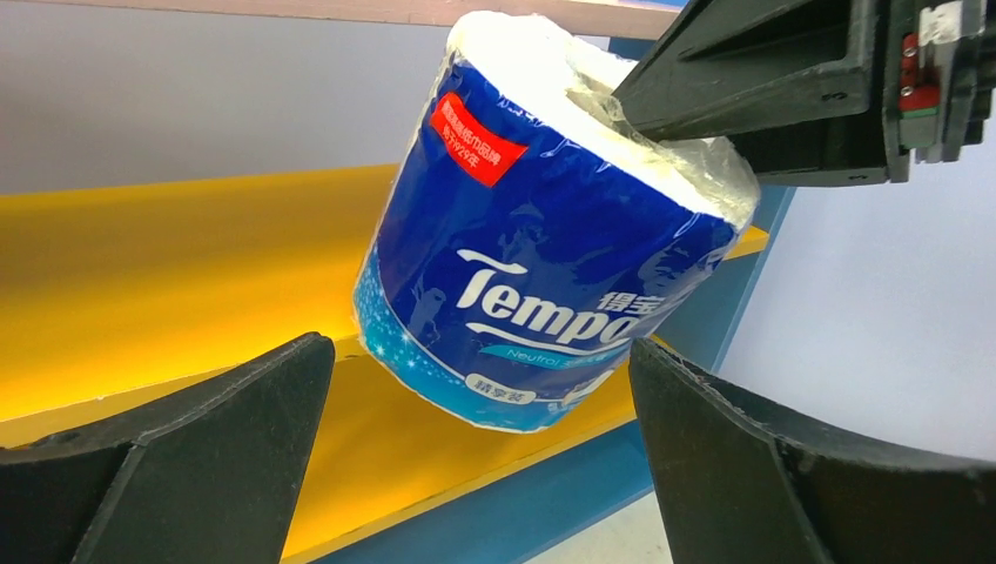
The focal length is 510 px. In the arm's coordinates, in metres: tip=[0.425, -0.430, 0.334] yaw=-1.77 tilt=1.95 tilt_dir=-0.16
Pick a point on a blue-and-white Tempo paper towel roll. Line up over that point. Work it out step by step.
Blue-and-white Tempo paper towel roll: at (562, 223)
Spot straight below the gripper: (477, 346)
Offset right in the image ≈ 0.018 m
Offset up in the image ≈ -0.002 m
Image right, in the arm's axes = (cos(yaw), sin(yaw)) = (cos(-1.77), sin(-1.77)) = (-0.198, -0.980)
Image up, in the arm's axes = (-sin(yaw), cos(yaw)) = (0.980, -0.198)
Move = offset right * image right + offset up * image up = 0.018 * (-0.198, -0.980) + (-0.002) * (0.980, -0.198) = (-0.006, -0.017) m
Goal = tip + move = (0.425, -0.430) + (-0.006, -0.017) = (0.419, -0.447) m
Length of the move = sqrt((-0.006)^2 + (-0.017)^2) = 0.018 m
Lined up before moving (within 0.02 m)? 0.018 < 0.02, so yes
